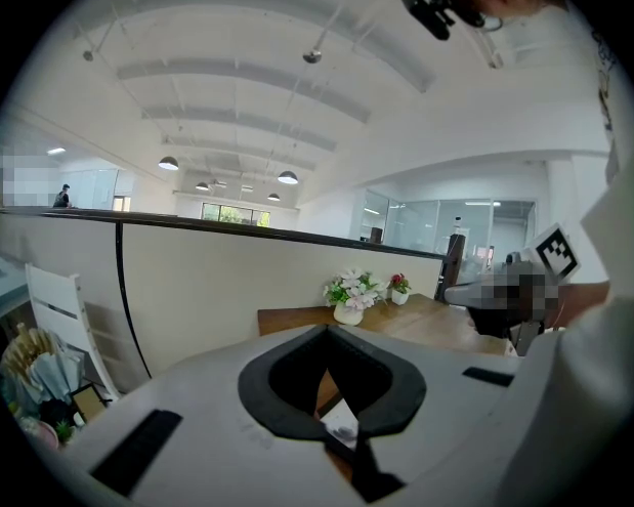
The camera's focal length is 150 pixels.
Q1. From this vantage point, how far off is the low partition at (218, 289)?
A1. around 0.45 metres

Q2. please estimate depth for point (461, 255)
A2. around 1.28 metres

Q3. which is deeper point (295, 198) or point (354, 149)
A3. point (295, 198)

